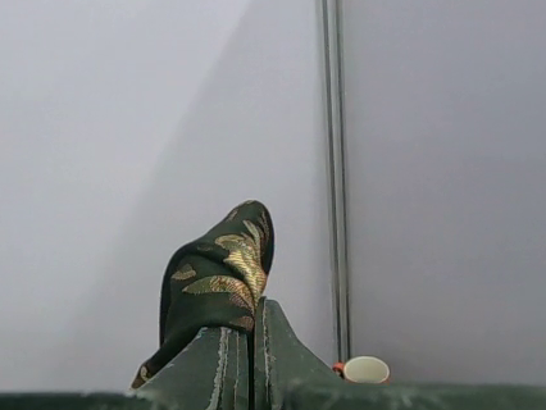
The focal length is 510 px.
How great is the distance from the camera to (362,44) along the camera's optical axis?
0.838m

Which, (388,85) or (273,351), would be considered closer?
(273,351)

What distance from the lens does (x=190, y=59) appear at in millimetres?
675

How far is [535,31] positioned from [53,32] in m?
0.580

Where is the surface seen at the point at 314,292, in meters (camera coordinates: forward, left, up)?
(0.981, -0.081, -0.173)

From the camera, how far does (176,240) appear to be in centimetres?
70.5

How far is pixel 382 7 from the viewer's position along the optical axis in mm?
796

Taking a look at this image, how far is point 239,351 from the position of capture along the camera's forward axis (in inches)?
3.88

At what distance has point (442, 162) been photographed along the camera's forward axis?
0.804 meters

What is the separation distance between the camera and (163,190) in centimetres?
67.5

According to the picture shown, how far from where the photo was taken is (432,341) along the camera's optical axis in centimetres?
92.4

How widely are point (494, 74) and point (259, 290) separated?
0.682 m

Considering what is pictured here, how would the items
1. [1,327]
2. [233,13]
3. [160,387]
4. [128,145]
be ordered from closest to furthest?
[160,387]
[1,327]
[128,145]
[233,13]

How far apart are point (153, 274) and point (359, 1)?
0.529 meters

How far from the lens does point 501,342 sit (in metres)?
0.831

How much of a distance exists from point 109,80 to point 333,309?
656mm

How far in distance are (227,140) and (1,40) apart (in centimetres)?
32.4

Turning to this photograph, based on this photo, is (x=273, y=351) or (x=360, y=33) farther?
(x=360, y=33)

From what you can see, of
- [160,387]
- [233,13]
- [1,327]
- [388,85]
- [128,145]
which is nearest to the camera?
[160,387]

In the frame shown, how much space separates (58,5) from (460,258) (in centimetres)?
68.2

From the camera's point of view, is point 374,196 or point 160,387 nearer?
point 160,387

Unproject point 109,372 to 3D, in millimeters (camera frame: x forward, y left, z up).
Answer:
(654, 220, -225)

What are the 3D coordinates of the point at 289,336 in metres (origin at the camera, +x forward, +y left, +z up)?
(0.108, -0.003, -0.029)
